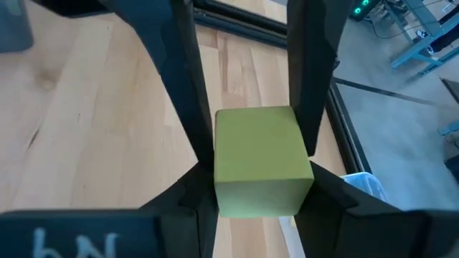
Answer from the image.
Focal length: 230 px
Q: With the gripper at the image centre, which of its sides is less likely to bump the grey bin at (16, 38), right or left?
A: right
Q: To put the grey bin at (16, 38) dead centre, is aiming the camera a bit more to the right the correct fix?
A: no
